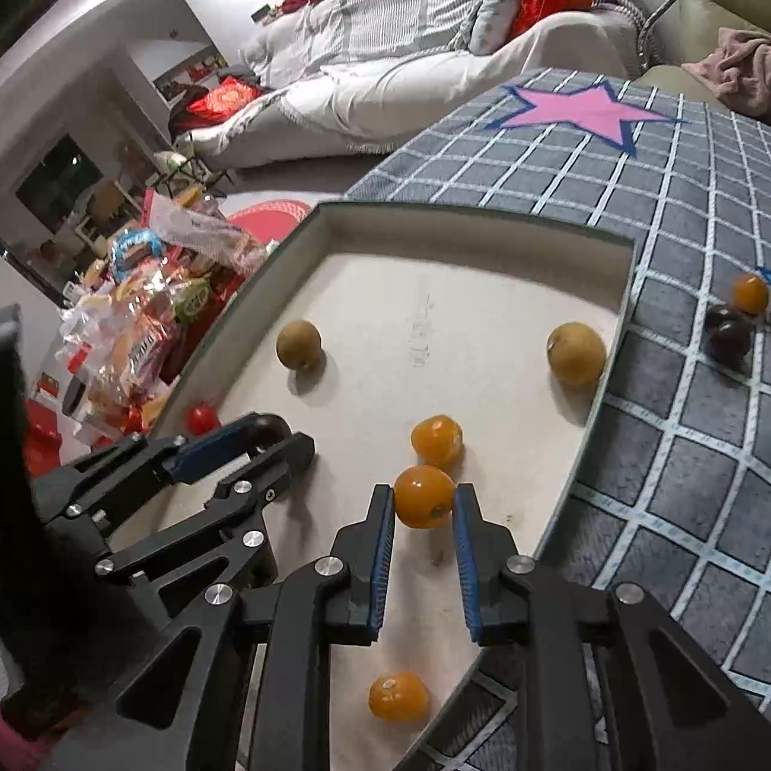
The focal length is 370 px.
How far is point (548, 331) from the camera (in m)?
0.166
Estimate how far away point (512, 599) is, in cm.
6.9
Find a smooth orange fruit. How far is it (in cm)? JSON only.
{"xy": [424, 491], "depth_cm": 12.1}
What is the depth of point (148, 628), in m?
0.061
